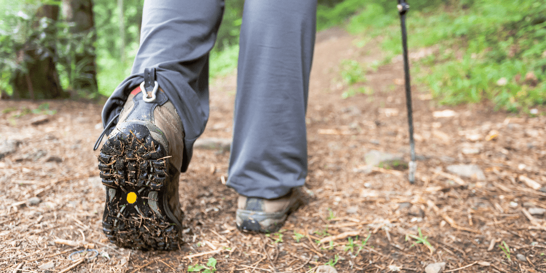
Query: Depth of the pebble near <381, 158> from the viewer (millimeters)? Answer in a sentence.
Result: The distance from the camera to the pebble near <381, 158> is 922 mm.
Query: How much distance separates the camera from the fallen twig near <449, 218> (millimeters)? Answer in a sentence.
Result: Judging by eye, the fallen twig near <449, 218> is 682 mm from the camera.
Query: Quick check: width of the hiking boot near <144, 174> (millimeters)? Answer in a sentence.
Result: A gripper closing on the hiking boot near <144, 174> needs an opening of about 104 mm.
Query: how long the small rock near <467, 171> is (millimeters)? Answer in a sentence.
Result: The physical length of the small rock near <467, 171> comes to roughly 89 mm.
